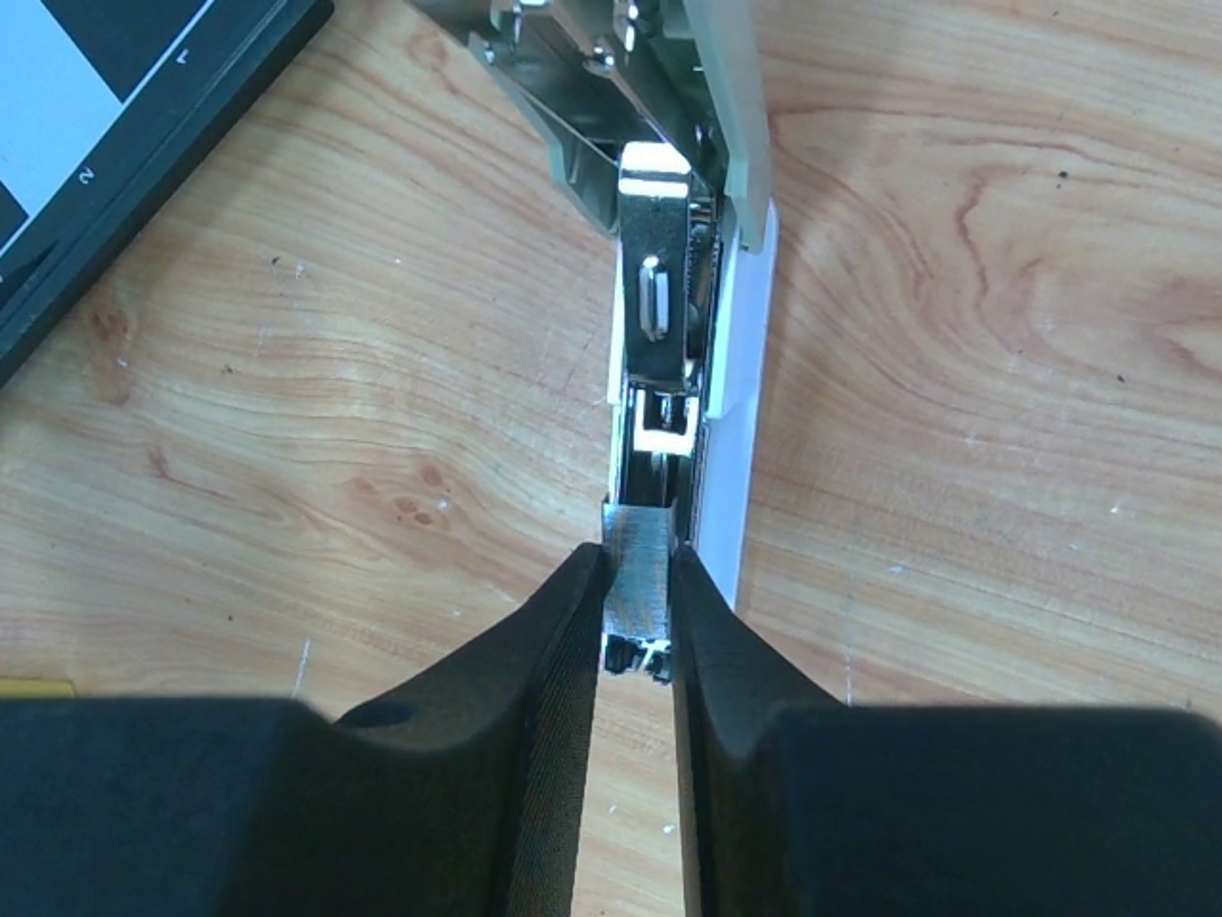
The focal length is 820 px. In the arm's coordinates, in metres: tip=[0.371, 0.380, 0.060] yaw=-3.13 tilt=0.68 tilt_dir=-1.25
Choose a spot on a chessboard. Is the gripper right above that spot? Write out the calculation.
Chessboard: at (48, 104)
Where the gripper would land: (641, 555)
Offset right in the image ≈ -0.128 m
Offset up in the image ≈ 0.085 m
Image right, in the arm's axes = (cos(yaw), sin(yaw)) = (cos(-3.13), sin(-3.13)) = (-1.000, -0.012)
Image up, in the arm's axes = (-sin(yaw), cos(yaw)) = (0.012, -1.000)
Move = offset right · image right + offset up · image up = -0.128 · (-1.000, -0.012) + 0.085 · (0.012, -1.000) = (0.129, -0.083) m
Goal = tip + move = (0.371, 0.380) + (0.129, -0.083) = (0.500, 0.297) m
Distance to move = √(0.129² + (-0.083)²) = 0.153 m
Lined up (within 0.02 m)? 0.153 ≥ 0.02, so no
